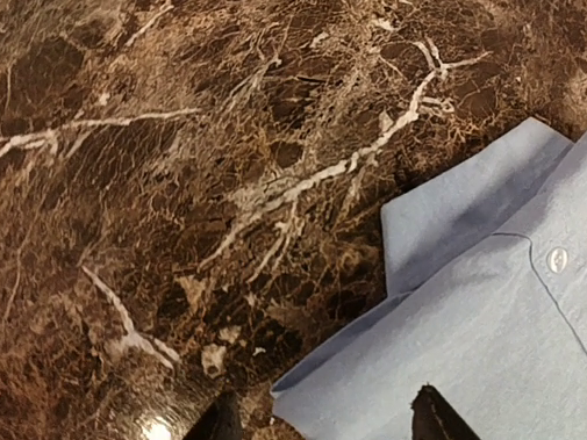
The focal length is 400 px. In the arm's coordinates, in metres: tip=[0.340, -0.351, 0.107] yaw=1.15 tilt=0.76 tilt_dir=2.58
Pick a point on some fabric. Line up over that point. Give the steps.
Fabric: pixel (544, 261)
Going straight down, the gripper lands at: (312, 384)
Gap right in the picture ≈ 0.105 m
Gap up in the picture ≈ 0.043 m
Picture right, in the arm's axes = (cos(yaw), sin(yaw)) = (cos(1.15), sin(1.15)) = (0.408, 0.913)
Picture up, in the arm's axes = (-sin(yaw), cos(yaw)) = (-0.913, 0.408)
Move = gap right * picture right + gap up * picture up = 0.105 * (0.408, 0.913) + 0.043 * (-0.913, 0.408) = (0.004, 0.113) m
New position = tip + move = (0.340, -0.351) + (0.004, 0.113) = (0.344, -0.238) m
Distance to move = sqrt(0.004^2 + 0.113^2) = 0.113 m
Lined up to begin with (within 0.02 m)? 0.113 >= 0.02, so no
